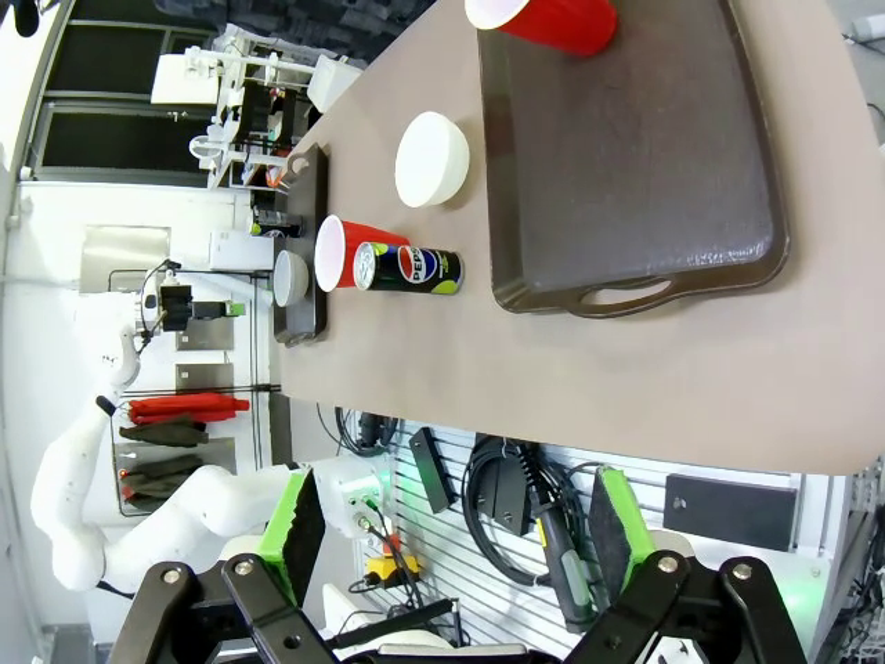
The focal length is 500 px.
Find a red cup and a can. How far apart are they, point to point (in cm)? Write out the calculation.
Red cup: at (573, 26), depth ≈ 34.5 cm
Can: at (404, 269), depth ≈ 52.1 cm
Gap in the image plane ≈ 23.3 cm
Depth gap = 52.1 - 34.5 = 17.6 cm
Distance = √(gap in the image plane² + depth gap²) = √(23.3² + 17.6²) = 29.2 cm
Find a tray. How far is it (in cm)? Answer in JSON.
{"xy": [634, 176], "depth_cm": 37.1}
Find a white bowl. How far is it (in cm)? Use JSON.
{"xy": [434, 151], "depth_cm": 52.8}
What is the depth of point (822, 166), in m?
0.248
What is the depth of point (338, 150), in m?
0.867
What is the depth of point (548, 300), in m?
0.442
